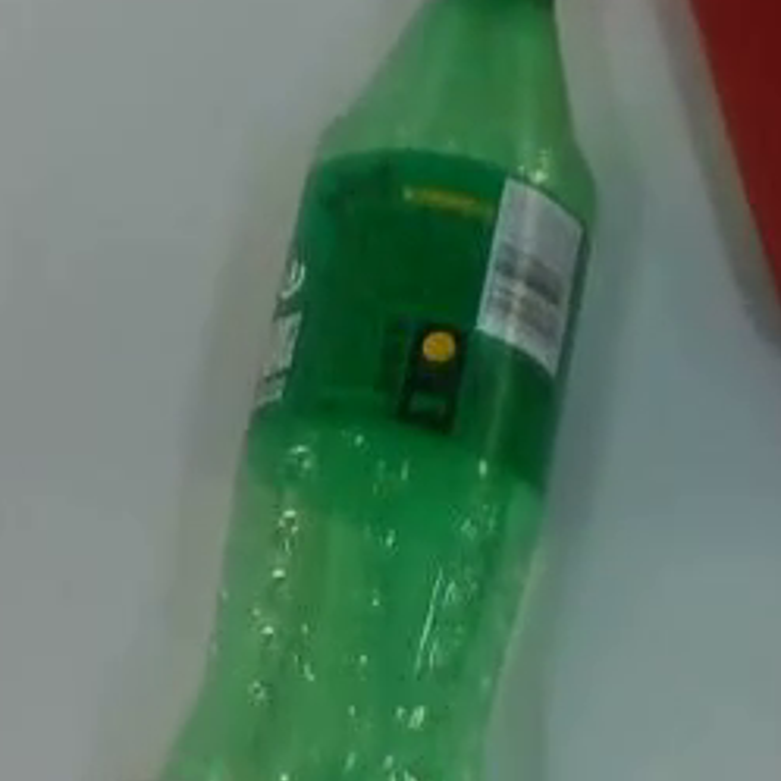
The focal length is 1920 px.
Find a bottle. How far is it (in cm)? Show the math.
Position in the image: (384, 528)
Endpoints: (258, 398), (548, 448)
Size in the image = sqrt((548 - 258)^2 + (448 - 398)^2) = 294 px
Real size ≈ 5.7 cm
Distance = focal length * real size / size in the image = 1920 * 5.7 / 294 = 37.2 cm
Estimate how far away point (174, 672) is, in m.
0.397
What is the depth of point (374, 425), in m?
0.359
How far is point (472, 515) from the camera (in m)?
0.356
